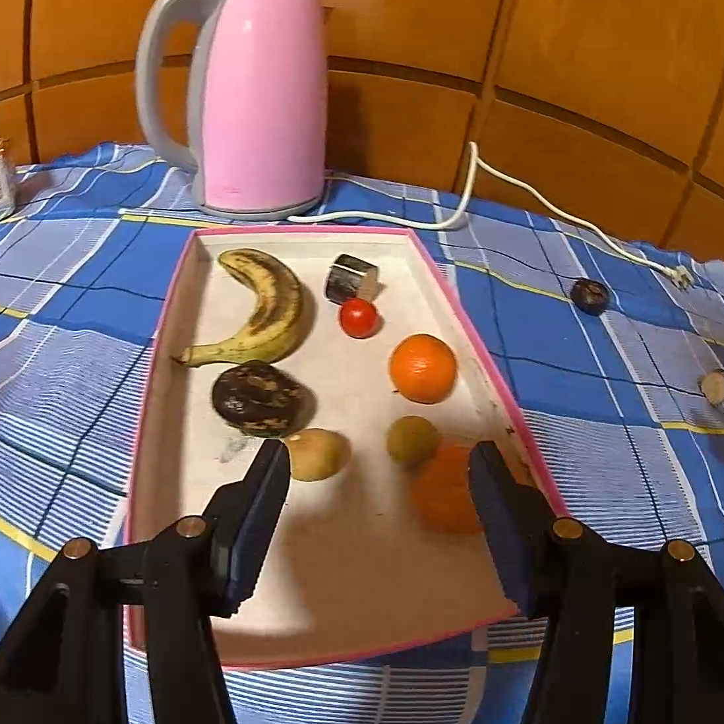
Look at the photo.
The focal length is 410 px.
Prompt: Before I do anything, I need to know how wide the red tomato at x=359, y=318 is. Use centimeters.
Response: 2.8 cm

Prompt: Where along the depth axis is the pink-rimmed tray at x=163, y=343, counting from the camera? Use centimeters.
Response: 21.1 cm

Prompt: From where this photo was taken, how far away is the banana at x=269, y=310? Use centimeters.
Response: 24.3 cm

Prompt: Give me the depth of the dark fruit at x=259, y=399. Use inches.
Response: 7.2 in

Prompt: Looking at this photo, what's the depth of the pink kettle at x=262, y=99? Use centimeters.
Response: 30.1 cm

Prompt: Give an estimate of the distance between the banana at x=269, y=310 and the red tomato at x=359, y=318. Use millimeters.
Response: 57 mm

